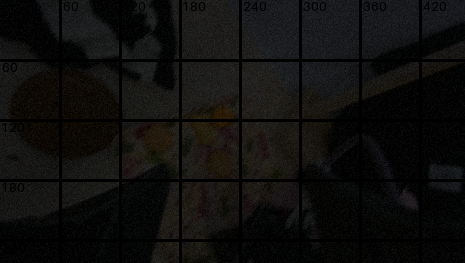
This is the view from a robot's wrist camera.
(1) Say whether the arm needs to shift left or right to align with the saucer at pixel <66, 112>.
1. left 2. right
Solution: 1.
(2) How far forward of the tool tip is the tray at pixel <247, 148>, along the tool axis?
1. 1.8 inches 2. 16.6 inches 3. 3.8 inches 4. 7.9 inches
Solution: 4.
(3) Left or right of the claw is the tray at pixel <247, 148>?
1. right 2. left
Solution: 1.
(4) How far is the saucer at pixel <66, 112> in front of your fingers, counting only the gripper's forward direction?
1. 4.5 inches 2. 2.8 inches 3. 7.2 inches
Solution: 1.
